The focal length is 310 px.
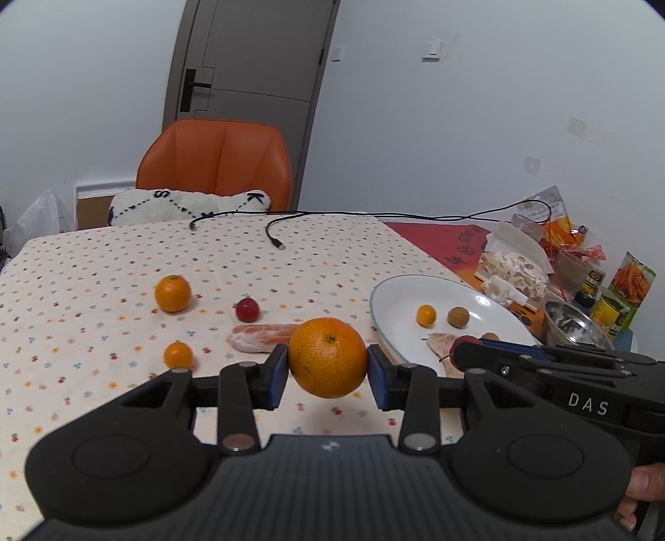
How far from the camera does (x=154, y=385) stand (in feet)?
0.270

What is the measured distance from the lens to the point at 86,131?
41.83 inches

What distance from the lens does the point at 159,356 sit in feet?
0.771

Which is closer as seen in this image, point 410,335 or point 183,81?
point 410,335

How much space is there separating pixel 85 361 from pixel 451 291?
1.385 feet

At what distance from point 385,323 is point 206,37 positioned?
1.685m

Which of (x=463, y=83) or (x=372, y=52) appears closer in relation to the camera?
(x=463, y=83)

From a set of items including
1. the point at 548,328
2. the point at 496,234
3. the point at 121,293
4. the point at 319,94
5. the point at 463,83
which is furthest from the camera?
the point at 319,94

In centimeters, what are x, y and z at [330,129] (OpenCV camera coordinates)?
(-0.2, -83.4, 160.1)

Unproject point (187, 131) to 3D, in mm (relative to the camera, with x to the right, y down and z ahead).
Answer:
(-446, -454, 809)

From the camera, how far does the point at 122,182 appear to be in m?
1.313

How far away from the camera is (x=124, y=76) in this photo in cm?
103.5

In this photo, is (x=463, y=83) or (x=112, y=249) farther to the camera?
(x=463, y=83)

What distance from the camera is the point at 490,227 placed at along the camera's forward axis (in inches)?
36.01

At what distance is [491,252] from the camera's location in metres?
0.506

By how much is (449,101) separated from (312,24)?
3.564ft

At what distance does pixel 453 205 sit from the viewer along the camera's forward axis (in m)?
1.036

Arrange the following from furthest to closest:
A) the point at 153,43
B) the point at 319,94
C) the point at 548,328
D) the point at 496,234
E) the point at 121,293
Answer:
the point at 319,94
the point at 153,43
the point at 496,234
the point at 548,328
the point at 121,293

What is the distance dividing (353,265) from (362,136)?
1.147 metres

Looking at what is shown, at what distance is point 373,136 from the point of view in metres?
1.334

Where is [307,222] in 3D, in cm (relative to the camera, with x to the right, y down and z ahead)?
(-4.6, -11.0, 59.9)

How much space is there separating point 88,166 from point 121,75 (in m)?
0.504

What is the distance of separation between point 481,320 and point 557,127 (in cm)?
75.4
